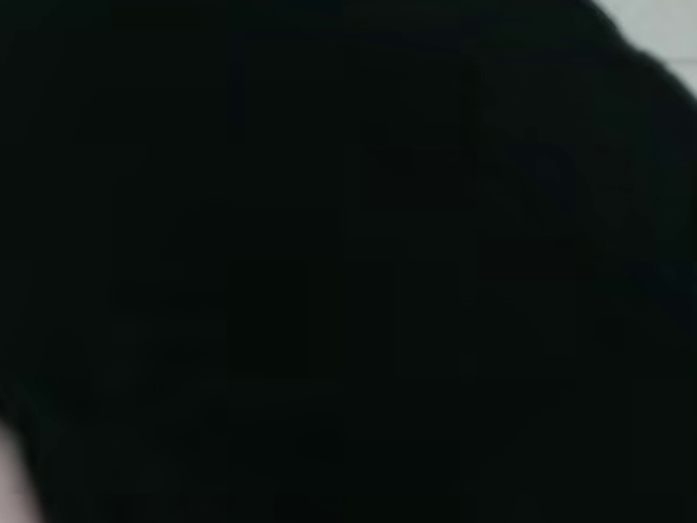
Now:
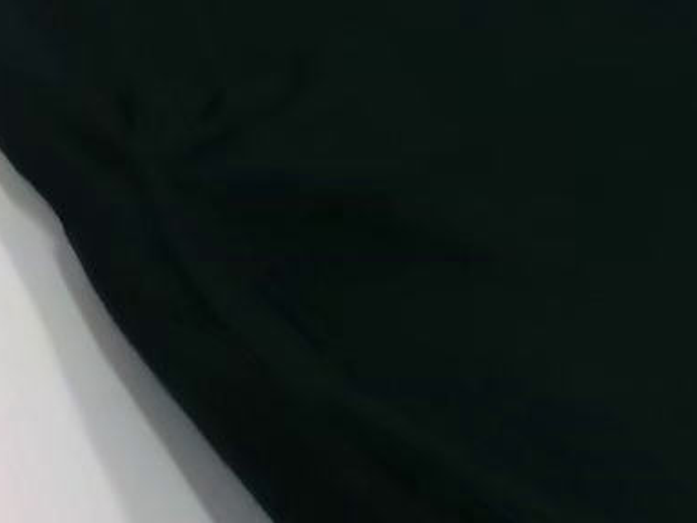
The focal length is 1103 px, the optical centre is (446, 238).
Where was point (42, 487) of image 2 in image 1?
out of view
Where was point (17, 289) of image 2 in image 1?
out of view
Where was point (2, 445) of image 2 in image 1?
out of view
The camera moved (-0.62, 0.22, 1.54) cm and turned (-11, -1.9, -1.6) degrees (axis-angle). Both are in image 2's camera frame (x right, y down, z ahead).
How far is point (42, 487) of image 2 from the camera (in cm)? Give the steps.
Same point in image 1: out of view, so can't triangulate
Depth by eye ≈ 21.7 cm
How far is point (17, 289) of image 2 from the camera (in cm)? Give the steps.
Same point in image 1: out of view, so can't triangulate
Depth by eye ≈ 24.2 cm
